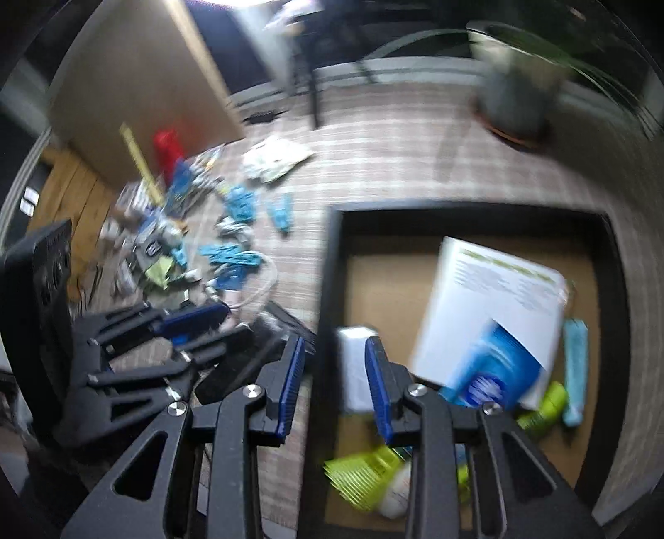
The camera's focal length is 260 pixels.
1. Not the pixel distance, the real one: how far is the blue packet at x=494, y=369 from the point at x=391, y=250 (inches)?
5.8 inches
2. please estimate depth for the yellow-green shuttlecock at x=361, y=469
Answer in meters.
0.166 meters
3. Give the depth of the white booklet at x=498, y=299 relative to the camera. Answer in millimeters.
172 millimeters
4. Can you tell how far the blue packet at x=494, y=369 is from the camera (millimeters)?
152 millimeters
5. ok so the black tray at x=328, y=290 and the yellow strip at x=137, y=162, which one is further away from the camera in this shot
The yellow strip
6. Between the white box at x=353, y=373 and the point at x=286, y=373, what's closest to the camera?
The point at x=286, y=373
